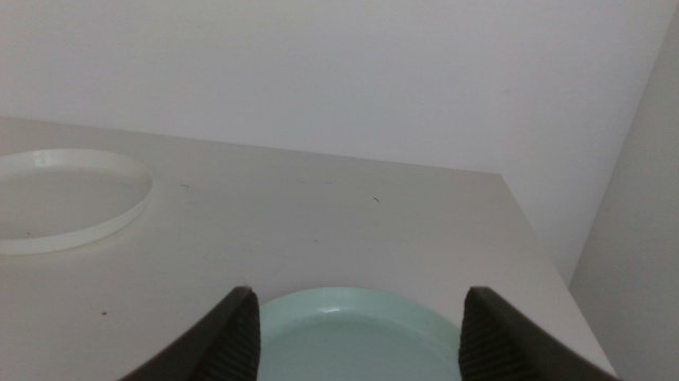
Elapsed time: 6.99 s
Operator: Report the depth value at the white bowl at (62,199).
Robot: Approximately 47.5 cm.
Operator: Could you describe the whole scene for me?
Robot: A pale table stands against plain, light-coloured walls, with a round white dish on the left and a pale green one near the front. Two dark gripper fingers reach in from the bottom of the view. The tabletop is otherwise mostly bare, apart from a few tiny dark specks or marks.
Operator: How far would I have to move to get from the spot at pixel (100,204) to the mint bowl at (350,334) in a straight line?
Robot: Approximately 28.8 cm.
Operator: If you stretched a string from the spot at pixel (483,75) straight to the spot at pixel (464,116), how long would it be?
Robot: Approximately 5.7 cm.
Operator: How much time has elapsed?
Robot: 6.99 seconds
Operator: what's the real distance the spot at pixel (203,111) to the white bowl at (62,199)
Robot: Approximately 22.2 cm.
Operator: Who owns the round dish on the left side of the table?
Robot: The photo can't tell me who owns it.
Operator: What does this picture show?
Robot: It shows a robot gripper's view of a light tabletop with a white round dish and a pale green one on it.
